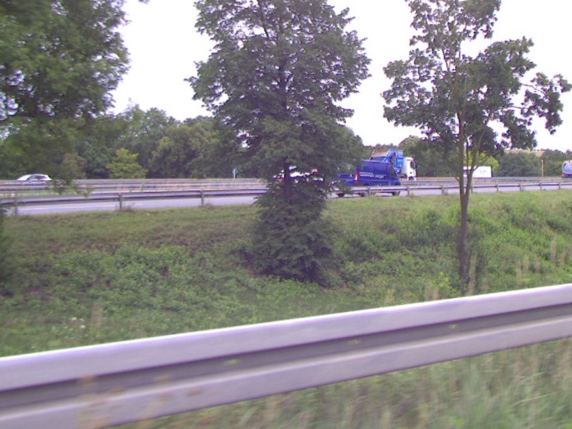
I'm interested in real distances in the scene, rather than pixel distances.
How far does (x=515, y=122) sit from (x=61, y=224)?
17.8 m

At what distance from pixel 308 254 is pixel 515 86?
34.9 ft

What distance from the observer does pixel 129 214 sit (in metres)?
24.3

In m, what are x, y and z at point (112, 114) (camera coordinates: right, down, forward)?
(-4.68, -2.58, 17.92)

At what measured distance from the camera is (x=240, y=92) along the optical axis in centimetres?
2224

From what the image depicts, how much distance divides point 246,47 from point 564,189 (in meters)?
37.5

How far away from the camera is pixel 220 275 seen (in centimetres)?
2201

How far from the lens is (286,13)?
74.4ft

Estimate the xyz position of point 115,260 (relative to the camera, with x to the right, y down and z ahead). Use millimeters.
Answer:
(-4943, 1263, 19638)

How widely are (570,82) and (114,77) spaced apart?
17.7 meters

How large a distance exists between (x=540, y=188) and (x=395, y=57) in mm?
29646

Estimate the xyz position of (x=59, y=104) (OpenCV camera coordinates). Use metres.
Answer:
(-5.45, -2.55, 16.01)

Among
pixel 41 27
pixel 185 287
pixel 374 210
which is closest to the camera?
pixel 41 27

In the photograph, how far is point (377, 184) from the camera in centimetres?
3770

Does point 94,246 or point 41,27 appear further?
point 94,246

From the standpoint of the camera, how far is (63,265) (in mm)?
19492

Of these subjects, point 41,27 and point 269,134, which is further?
point 269,134

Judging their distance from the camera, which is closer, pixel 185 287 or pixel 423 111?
pixel 185 287

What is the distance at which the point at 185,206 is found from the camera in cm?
2677

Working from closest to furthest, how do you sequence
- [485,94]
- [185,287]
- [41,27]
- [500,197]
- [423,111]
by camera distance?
[41,27], [185,287], [423,111], [485,94], [500,197]

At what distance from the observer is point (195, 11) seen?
22104 millimetres

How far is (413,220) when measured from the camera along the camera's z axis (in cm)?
3370

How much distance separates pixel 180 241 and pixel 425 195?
20.3 m
